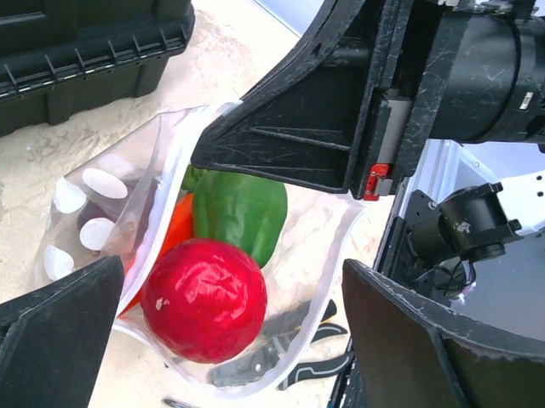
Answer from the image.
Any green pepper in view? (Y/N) Y
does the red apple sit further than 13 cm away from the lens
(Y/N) Y
